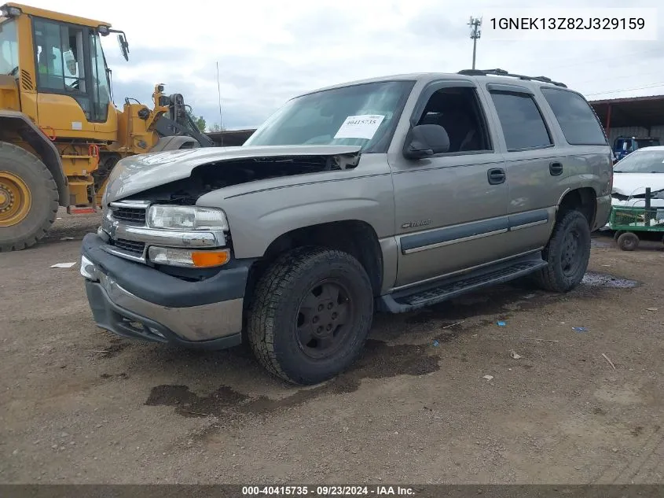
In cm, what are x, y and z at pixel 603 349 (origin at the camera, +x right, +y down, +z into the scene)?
(194, 72, 382)

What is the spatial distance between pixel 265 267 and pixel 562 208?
3.37 metres

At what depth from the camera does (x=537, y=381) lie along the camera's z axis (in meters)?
3.31

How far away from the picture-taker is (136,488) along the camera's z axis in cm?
229

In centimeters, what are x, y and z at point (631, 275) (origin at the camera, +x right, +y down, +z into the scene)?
(349, 31, 622)

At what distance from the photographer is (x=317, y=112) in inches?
165

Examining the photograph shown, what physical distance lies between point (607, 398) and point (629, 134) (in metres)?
26.6

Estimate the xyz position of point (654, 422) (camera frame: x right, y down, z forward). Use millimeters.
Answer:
(1699, 909, 2811)

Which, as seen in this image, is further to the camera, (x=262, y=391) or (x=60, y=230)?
(x=60, y=230)

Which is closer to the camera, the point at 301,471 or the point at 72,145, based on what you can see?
the point at 301,471

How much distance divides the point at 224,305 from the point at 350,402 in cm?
91

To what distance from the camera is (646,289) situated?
18.1ft

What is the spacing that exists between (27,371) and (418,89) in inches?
128

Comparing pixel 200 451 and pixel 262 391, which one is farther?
pixel 262 391

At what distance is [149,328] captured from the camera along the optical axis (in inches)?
113

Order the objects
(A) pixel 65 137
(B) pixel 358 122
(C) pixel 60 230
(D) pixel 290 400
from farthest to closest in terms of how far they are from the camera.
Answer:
(C) pixel 60 230
(A) pixel 65 137
(B) pixel 358 122
(D) pixel 290 400

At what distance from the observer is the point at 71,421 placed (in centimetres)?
283

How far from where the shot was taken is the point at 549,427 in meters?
2.77

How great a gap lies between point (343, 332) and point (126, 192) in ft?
5.12

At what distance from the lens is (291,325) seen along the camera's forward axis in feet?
9.91

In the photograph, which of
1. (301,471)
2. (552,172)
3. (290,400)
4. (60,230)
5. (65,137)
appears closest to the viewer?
(301,471)

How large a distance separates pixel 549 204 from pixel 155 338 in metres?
3.60

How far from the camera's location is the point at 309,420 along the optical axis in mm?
2836
